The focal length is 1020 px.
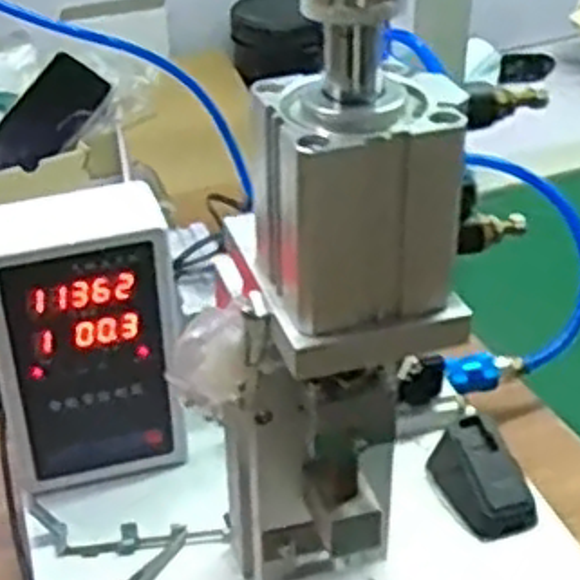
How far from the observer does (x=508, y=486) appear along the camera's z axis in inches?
24.27

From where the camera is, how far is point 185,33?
130.1 cm

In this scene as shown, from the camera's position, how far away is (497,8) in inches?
51.30

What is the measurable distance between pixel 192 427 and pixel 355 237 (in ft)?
1.072

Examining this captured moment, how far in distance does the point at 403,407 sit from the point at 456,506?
0.072 m

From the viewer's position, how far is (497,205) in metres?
0.998

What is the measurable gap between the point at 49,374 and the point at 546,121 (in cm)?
77.5

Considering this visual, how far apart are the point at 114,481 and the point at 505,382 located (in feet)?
0.903

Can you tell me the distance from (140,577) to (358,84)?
0.334 metres

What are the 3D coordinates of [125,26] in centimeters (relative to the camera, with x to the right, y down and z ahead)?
(-17.6, -28.4, 107.0)

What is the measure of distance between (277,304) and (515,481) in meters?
0.270

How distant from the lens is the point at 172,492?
63.8 cm

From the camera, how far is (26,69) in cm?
102.8

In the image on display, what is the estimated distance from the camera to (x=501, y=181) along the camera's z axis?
1.004m

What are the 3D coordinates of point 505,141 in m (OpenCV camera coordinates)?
(0.234, -0.165, 1.158)

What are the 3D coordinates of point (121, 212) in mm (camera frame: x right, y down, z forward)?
(-99, -46, 593)

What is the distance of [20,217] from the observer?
1.858 ft

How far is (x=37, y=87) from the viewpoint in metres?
1.015
